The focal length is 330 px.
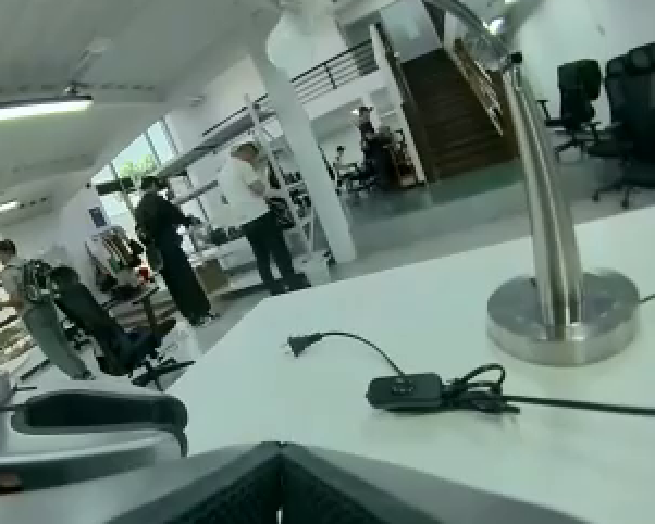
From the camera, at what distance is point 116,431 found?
4.78 inches

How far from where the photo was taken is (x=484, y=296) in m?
0.41

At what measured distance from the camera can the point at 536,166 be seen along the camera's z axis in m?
0.27

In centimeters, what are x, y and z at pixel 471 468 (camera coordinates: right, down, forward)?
(10.4, 14.1, 20.0)

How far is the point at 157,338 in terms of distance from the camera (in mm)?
2098

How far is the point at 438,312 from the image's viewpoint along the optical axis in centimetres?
42.2

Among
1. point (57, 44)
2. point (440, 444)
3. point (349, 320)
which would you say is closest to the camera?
point (440, 444)

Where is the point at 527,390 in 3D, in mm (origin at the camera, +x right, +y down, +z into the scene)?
(169, 103, 246)

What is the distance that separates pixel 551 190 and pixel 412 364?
21.4 centimetres

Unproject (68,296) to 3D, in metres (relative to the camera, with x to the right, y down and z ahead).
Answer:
(-1.662, 0.206, 1.728)

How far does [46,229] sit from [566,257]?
683.4cm

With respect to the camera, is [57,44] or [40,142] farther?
[40,142]

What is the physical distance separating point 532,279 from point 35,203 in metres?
6.91

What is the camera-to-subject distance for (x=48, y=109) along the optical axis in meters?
2.13

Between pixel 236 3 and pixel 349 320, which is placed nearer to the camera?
pixel 349 320

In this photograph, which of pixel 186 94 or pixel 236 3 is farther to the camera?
pixel 186 94

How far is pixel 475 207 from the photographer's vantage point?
329.6 cm

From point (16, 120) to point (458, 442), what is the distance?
4307 millimetres

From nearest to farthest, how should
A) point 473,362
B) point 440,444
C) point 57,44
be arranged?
point 440,444, point 473,362, point 57,44

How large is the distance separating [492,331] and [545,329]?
5.5cm

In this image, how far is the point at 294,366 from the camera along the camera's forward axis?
16.43 inches

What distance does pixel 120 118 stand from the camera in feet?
12.44

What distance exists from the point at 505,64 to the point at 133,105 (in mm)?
4309
